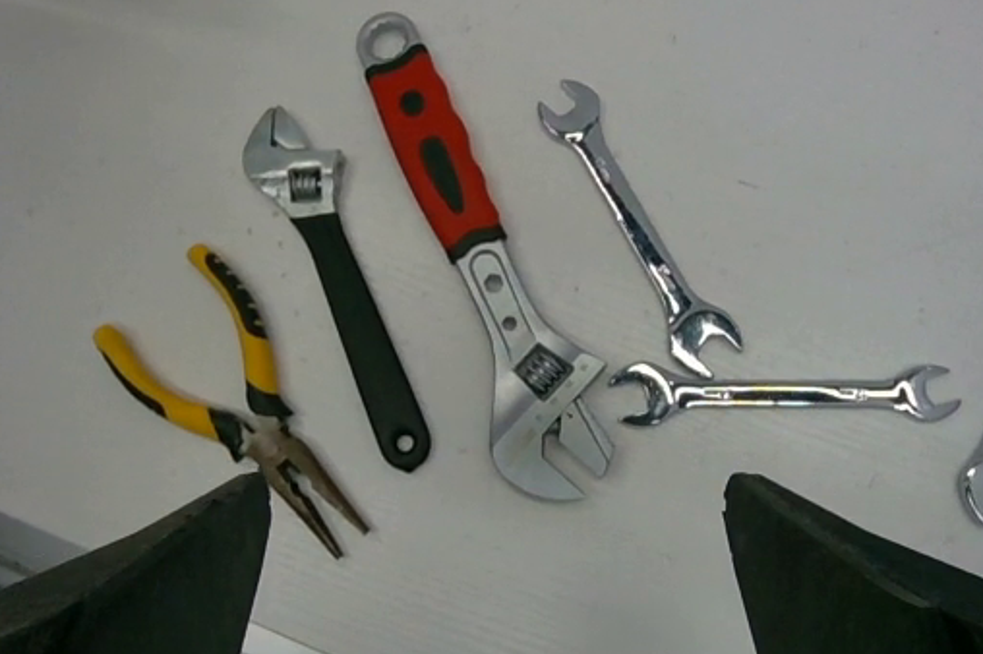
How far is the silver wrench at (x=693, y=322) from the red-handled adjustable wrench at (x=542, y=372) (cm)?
They're about 7.2 centimetres apart.
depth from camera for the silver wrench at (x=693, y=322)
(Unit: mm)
Looks like 343 millimetres.
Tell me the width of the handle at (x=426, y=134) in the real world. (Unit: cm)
Probably around 3.5 centimetres.
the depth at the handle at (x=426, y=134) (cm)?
Maybe 35.6 centimetres.
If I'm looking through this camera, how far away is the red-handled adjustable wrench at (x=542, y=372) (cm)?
The depth is 33.8 centimetres.
